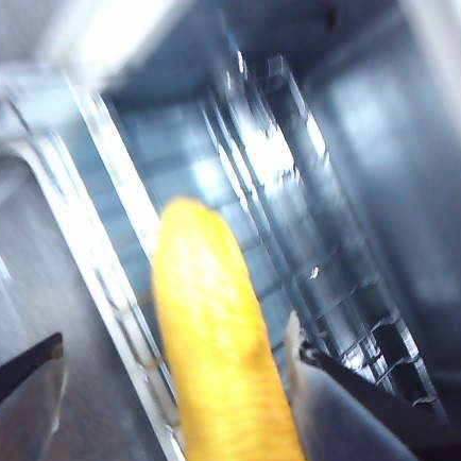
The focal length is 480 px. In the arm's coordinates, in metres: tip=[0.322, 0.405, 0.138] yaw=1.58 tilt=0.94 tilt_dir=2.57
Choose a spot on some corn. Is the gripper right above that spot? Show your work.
Corn: at (219, 373)
Where the gripper would land: (179, 345)
Gap right in the picture ~ 0.004 m
Gap up in the picture ~ -0.009 m
Picture right, in the arm's axes = (cos(yaw), sin(yaw)) = (cos(1.58), sin(1.58)) = (-0.009, 1.000)
Picture up, in the arm's axes = (-sin(yaw), cos(yaw)) = (-1.000, -0.009)
Move = gap right * picture right + gap up * picture up = 0.004 * (-0.009, 1.000) + (-0.009) * (-1.000, -0.009) = (0.009, 0.004) m
Target = tip + move = (0.322, 0.405) + (0.009, 0.004) = (0.331, 0.409) m
Length of the move = sqrt(0.009**2 + 0.004**2) = 0.010 m
Lined up (within 0.02 m)? 0.010 < 0.02, so yes
